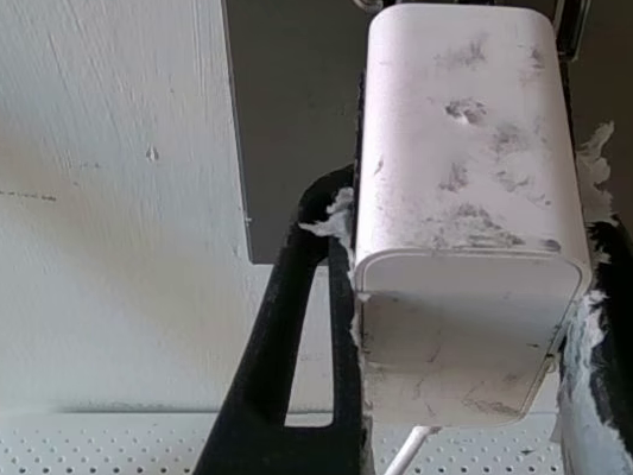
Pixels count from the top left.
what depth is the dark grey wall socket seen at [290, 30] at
13.8 cm.
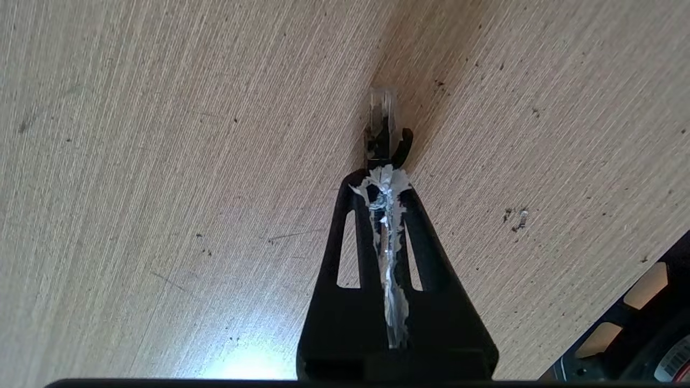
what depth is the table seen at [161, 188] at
13.2 cm.
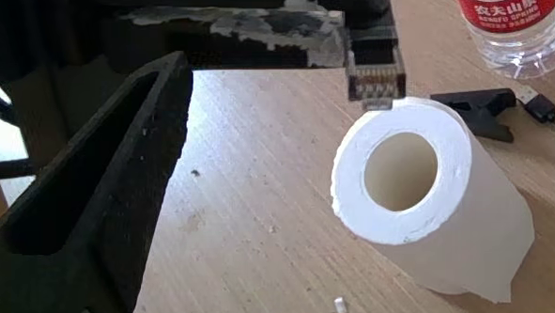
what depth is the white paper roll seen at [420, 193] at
29.6 cm.
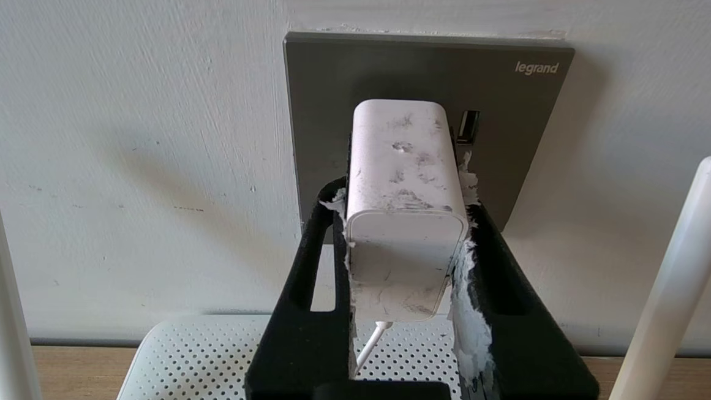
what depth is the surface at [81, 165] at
16.3 cm.
